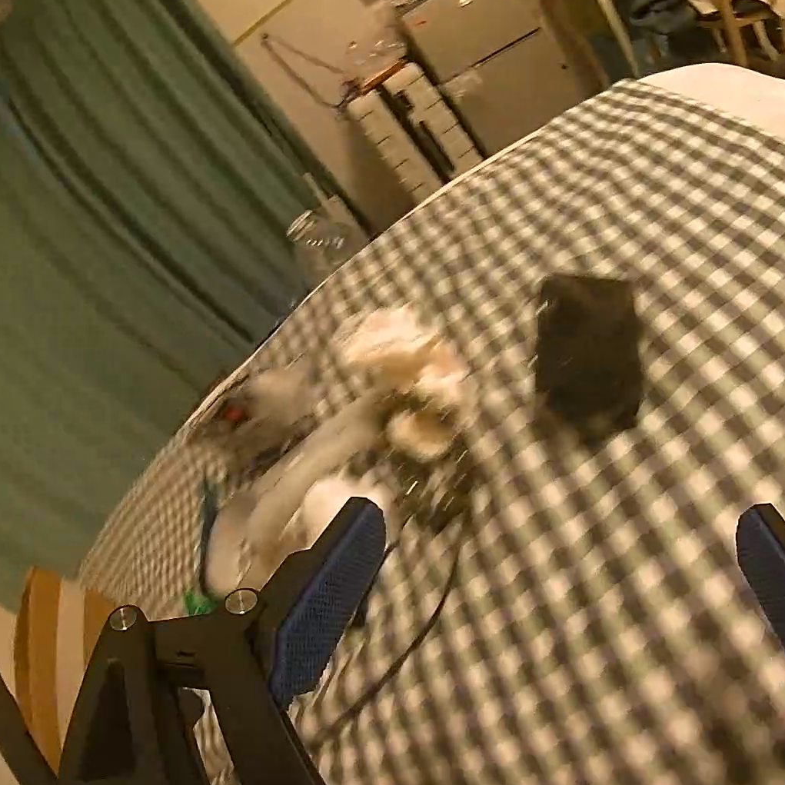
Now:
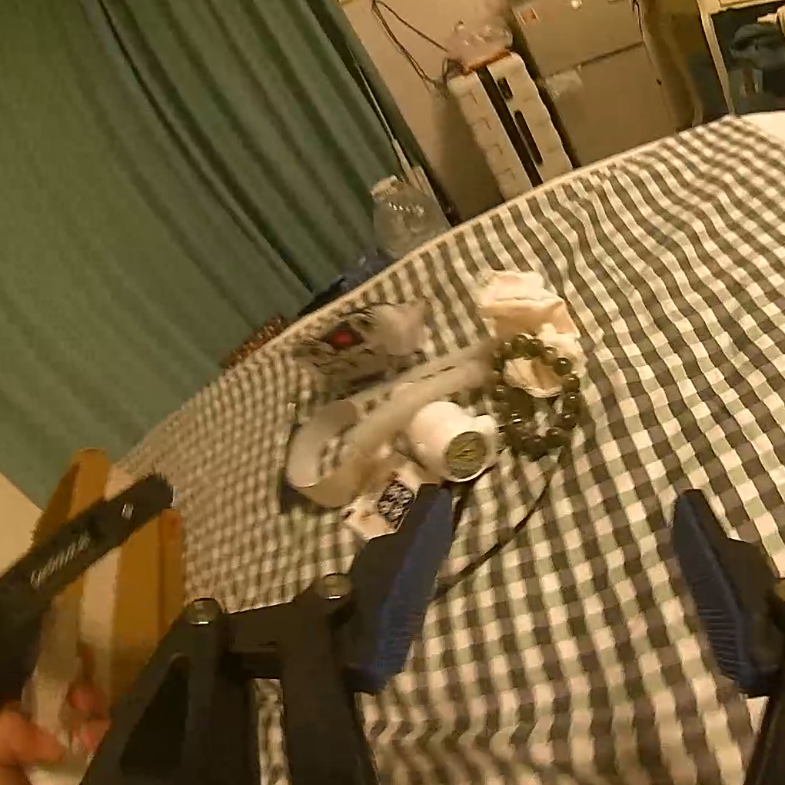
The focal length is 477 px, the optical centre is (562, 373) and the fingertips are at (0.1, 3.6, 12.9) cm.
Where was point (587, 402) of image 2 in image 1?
[479, 458]
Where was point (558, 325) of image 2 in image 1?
[440, 366]
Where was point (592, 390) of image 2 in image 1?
[484, 443]
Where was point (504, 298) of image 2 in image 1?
[375, 346]
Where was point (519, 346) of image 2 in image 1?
[398, 400]
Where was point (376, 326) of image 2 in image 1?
[257, 399]
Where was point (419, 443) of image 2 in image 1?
[312, 525]
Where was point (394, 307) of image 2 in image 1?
[275, 373]
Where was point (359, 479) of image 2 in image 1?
[266, 567]
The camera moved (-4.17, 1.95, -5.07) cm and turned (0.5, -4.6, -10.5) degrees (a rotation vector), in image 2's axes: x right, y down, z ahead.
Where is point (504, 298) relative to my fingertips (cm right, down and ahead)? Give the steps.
In image 1: (375, 346)
Lens distortion: too large to triangulate
Estimated depth ≈ 29.8 cm
Right of the camera = (x − centre x) × depth / focal length = (504 − 562) × 29.8 / 477 = -3.6 cm
Down from the camera = (y − centre y) × depth / focal length = (298 − 373) × 29.8 / 477 = -4.7 cm
From the fingertips = (right, down, depth) − fingertips = (-3.6, -4.7, 29.8) − (0.1, 3.6, 12.9) = (-3.7, -8.3, 16.9) cm
Between the fingers? no
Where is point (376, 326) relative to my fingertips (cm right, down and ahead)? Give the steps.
In image 1: (257, 399)
Lens distortion: too large to triangulate
Estimated depth ≈ 34.2 cm
Right of the camera ≈ -14.1 cm
Down from the camera ≈ -3.6 cm
From the fingertips = (right, down, depth) − fingertips = (-14.1, -3.6, 34.2) − (0.1, 3.6, 12.9) = (-14.2, -7.2, 21.3) cm
Between the fingers? no
